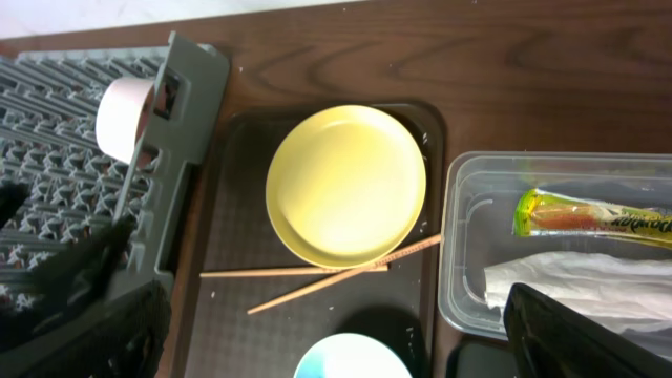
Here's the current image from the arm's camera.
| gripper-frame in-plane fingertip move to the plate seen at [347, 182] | 1.4 centimetres to the right / 8.7 centimetres down. |
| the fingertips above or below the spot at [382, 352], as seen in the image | Above. |
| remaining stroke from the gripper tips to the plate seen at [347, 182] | 29.0 centimetres. |
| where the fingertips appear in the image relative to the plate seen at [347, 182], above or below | Below. |
